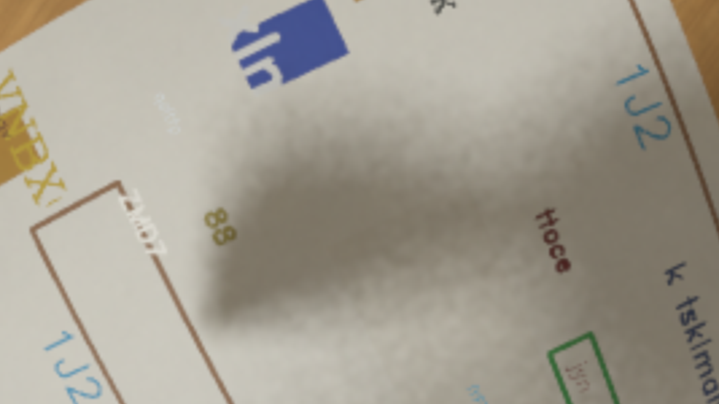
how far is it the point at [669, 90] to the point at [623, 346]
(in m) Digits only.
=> 0.062
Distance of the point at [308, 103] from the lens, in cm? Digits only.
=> 17.2
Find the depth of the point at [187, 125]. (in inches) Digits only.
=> 6.8
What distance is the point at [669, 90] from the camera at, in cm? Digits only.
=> 17.2
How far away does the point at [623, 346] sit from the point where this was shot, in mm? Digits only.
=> 178
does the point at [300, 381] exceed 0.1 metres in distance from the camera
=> Yes
